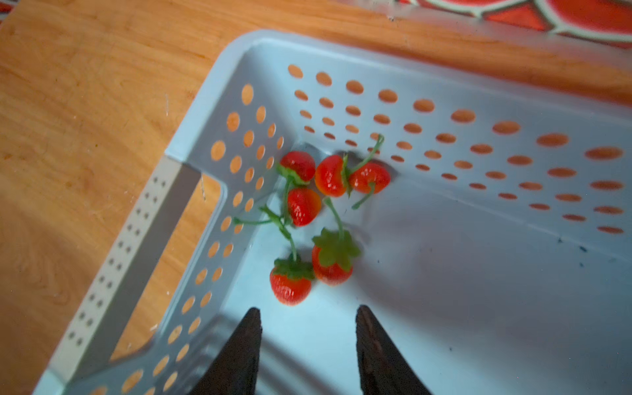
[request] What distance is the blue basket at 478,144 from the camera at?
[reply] 101 millimeters.
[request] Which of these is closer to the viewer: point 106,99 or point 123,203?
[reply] Point 123,203.
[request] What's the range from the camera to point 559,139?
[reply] 87 millimeters.
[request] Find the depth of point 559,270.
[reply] 126 millimeters.
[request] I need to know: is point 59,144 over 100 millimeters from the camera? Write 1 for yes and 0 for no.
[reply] 1
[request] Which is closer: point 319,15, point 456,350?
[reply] Point 456,350.
